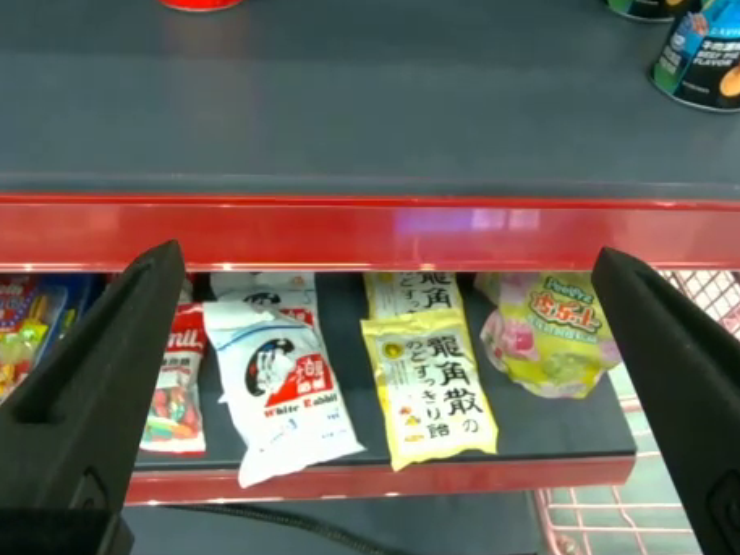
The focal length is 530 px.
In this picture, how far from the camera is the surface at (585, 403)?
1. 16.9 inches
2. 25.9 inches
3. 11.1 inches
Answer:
2
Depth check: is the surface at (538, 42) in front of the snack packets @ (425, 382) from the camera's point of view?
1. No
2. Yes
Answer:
2
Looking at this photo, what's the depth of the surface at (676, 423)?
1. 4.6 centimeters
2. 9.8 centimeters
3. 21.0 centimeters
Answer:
2
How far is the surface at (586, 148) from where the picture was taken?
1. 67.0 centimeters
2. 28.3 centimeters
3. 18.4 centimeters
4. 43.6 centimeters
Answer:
2
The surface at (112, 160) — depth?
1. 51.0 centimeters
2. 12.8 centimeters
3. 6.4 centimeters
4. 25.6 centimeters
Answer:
4
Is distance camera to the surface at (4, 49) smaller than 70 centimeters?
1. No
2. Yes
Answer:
2
